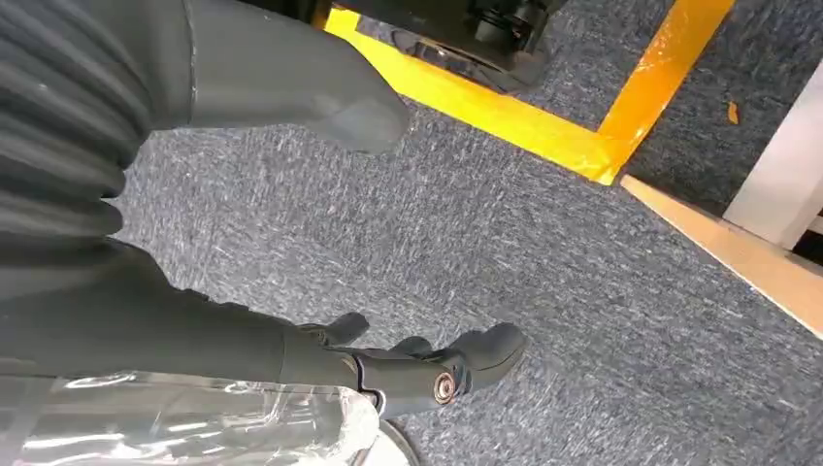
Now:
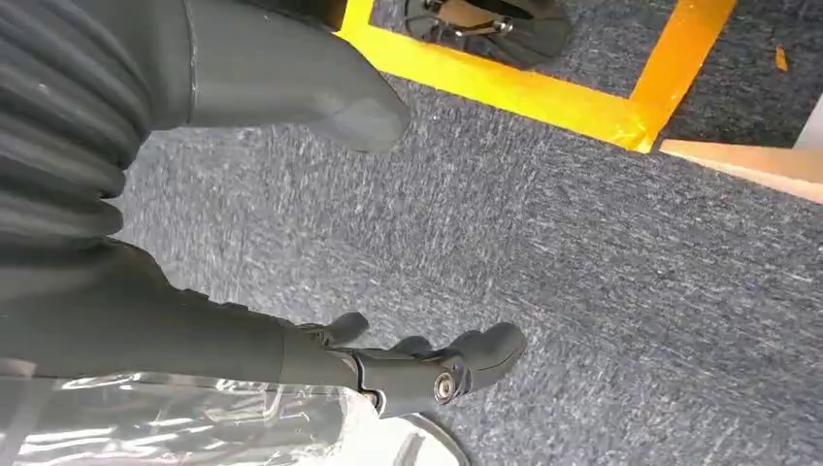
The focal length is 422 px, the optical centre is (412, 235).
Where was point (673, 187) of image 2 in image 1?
[628, 219]
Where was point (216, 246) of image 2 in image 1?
[186, 232]
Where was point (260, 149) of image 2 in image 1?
[238, 140]
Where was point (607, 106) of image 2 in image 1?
[575, 136]
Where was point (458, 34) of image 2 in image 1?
[440, 52]
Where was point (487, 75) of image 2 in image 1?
[466, 94]
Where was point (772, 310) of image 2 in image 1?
[705, 340]
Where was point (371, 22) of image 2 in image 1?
[358, 29]
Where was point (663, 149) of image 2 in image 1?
[623, 183]
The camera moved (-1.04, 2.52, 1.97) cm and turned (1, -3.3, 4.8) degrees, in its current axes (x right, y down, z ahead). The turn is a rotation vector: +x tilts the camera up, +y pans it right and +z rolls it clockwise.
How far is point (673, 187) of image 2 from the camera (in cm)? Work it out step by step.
Match in image 1: (628, 219)
Lens distortion: small
Without the rotation = (628, 219) rotated by (-1, 3.3, -4.8) degrees = (658, 206)
Parallax in y = 206 - 187 = 19 px
Pixels from centre = 206 - 235 = -29 px
Depth = (focal length * move down - pixels from centre * move ahead) / parallax = (422 * 2.52 - (-29) * 1.97) / 19 = (1063.44 - (-57.13)) / 19 = 1120.57 / 19 = 59.0 cm
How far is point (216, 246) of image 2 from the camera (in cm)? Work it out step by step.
Match in image 1: (186, 232)
Lens distortion: small
Without the rotation = (186, 232) rotated by (-1, 3.3, -4.8) degrees = (217, 257)
Parallax in y = 257 - 246 = 11 px
Pixels from centre = 257 - 235 = 22 px
Depth = (focal length * move down - pixels from centre * move ahead) / parallax = (422 * 2.52 - 22 * 1.97) / 11 = (1063.44 - 43.34) / 11 = 1020.1 / 11 = 92.7 cm
